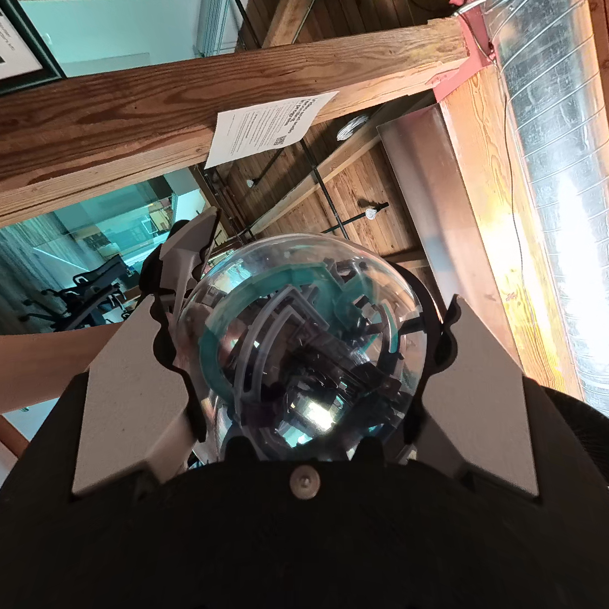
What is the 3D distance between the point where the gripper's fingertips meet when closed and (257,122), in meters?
0.825

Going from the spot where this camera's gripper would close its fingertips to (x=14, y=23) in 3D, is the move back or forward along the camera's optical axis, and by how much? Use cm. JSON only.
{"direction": "forward", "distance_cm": 23.5}

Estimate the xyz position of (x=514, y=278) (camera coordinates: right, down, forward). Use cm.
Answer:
(134.8, -16.4, 164.4)

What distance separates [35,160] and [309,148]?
3.160 metres

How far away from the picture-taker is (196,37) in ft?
9.195

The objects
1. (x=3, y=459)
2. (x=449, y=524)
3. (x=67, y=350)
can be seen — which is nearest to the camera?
(x=449, y=524)

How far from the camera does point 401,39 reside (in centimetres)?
103.2

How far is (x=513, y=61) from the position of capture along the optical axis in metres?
1.005

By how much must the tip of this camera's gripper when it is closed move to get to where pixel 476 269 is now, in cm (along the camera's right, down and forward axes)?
(120.6, -23.2, 164.2)

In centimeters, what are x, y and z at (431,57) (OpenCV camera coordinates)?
(55.7, -108.1, 111.7)

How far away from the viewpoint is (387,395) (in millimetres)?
116

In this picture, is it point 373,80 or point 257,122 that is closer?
point 257,122

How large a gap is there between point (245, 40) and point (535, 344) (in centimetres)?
427.1

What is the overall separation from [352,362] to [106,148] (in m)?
0.758

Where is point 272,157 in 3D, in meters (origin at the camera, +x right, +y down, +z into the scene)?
(-0.466, -2.166, 3.773)

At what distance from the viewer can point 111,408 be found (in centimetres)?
6.7

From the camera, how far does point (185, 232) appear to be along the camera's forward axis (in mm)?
144

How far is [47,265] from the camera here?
4.312 meters

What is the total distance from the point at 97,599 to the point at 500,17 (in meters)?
1.675

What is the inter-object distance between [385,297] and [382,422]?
59 mm

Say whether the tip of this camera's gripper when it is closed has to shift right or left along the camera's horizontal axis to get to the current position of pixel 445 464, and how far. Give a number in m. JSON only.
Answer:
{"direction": "right", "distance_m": 0.034}

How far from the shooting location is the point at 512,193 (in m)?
1.417

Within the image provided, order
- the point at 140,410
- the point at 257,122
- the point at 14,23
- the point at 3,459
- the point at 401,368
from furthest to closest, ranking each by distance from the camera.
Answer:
the point at 257,122, the point at 3,459, the point at 14,23, the point at 401,368, the point at 140,410

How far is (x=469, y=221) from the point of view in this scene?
5.417 ft

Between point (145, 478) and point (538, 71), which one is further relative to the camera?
point (538, 71)

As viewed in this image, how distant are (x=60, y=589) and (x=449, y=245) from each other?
6.437 ft

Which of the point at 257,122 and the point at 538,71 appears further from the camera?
the point at 538,71
